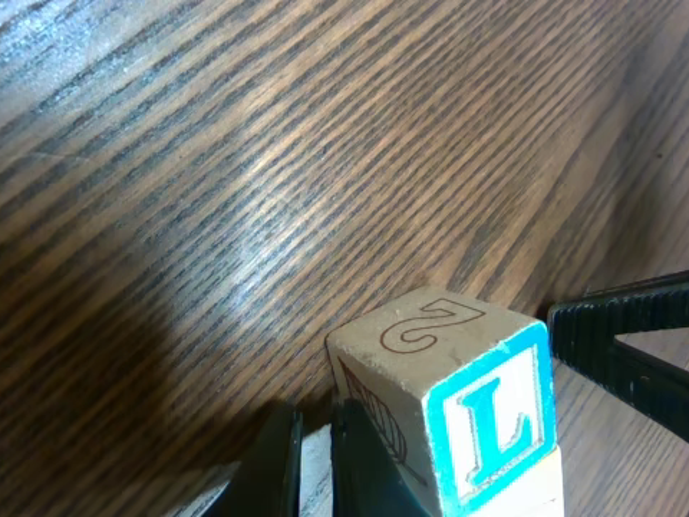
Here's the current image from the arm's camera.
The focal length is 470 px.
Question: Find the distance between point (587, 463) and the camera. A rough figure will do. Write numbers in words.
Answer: sixteen centimetres

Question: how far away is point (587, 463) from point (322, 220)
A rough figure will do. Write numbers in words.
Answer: fourteen centimetres

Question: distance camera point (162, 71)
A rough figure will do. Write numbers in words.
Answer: seven centimetres

